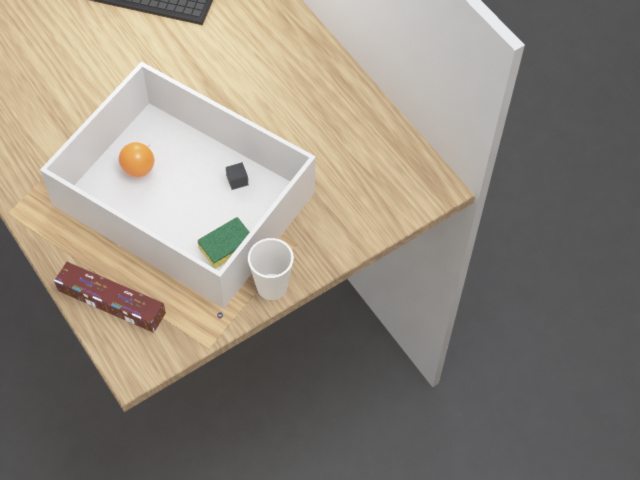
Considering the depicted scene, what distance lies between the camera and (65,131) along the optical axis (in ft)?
7.456

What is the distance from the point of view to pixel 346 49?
2385 mm

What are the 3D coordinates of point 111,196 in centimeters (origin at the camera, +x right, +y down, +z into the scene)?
(-39.8, -8.3, 219.1)

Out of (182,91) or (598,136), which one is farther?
(598,136)

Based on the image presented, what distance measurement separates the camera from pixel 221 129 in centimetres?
221.3

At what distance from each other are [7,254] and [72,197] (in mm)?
1166

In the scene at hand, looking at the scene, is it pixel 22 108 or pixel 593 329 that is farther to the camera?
pixel 593 329

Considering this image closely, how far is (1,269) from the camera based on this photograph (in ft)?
10.335

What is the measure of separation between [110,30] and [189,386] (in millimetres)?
1007

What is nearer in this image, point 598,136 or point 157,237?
point 157,237

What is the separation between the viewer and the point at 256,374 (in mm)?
3001

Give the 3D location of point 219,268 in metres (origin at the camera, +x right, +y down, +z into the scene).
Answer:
(-0.185, 0.052, 2.114)

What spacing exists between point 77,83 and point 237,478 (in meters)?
1.090

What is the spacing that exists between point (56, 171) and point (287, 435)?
3.579 ft

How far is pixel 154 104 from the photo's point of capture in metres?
2.295

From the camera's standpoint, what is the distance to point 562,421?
2.945 meters

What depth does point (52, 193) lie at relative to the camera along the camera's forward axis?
7.003ft
